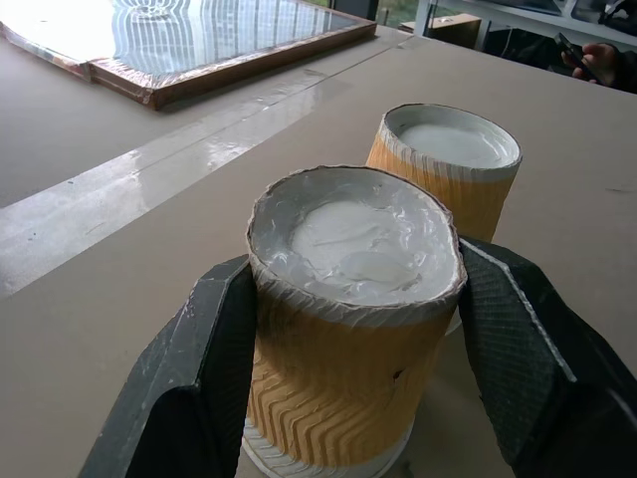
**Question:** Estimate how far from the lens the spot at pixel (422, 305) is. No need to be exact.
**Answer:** Roughly 8 centimeters.

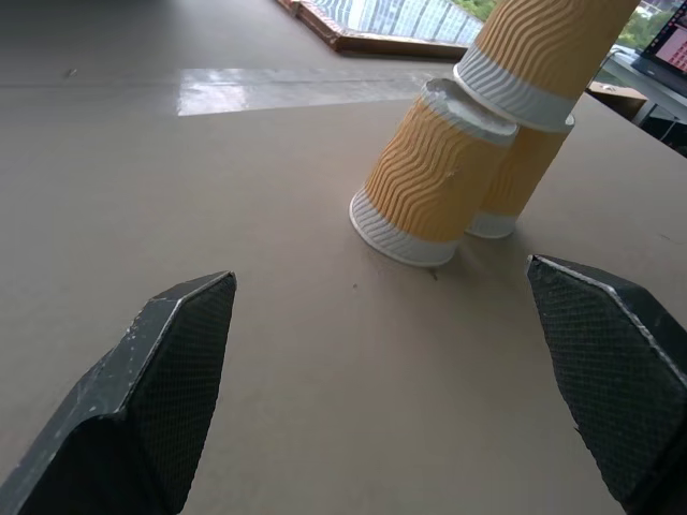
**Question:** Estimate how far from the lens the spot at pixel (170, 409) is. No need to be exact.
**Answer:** Roughly 7 centimeters.

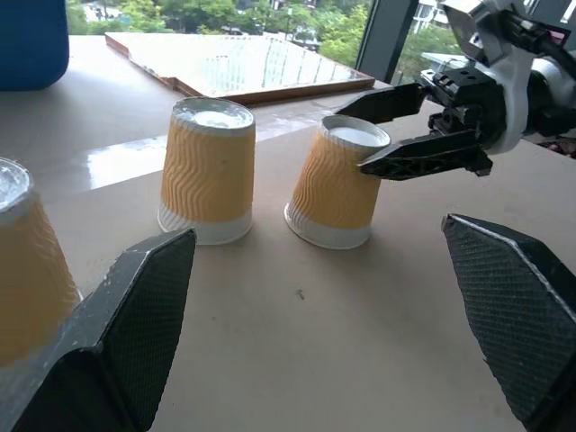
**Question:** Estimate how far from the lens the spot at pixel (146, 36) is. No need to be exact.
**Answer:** Roughly 65 centimeters.

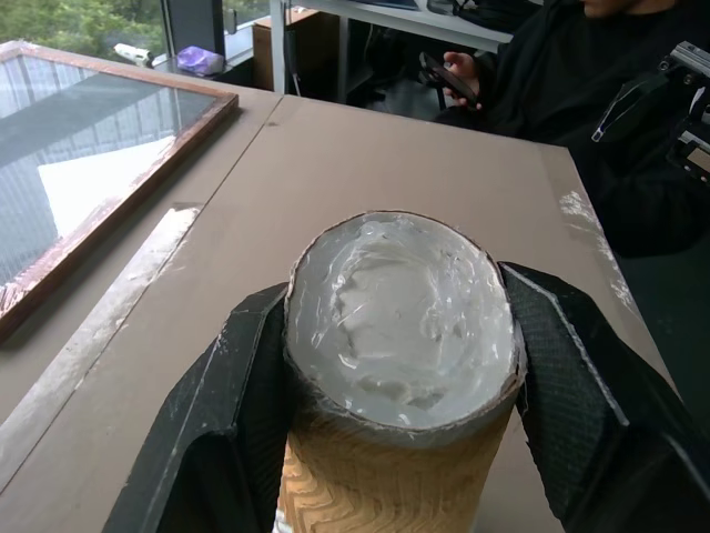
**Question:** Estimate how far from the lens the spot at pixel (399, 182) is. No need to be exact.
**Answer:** Roughly 47 centimeters.

